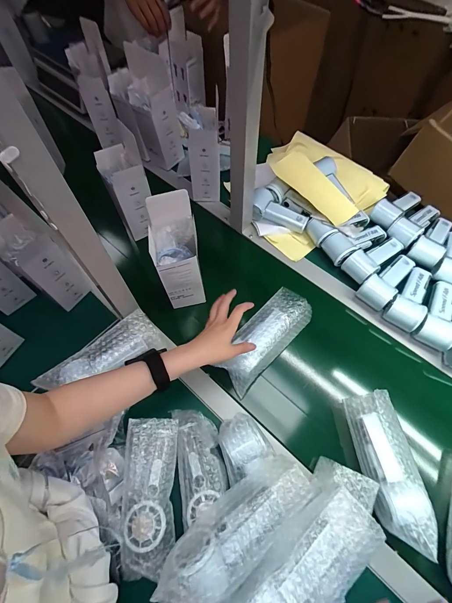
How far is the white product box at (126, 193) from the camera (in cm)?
66.5
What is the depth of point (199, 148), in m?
0.672
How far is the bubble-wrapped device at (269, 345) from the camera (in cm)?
56.3
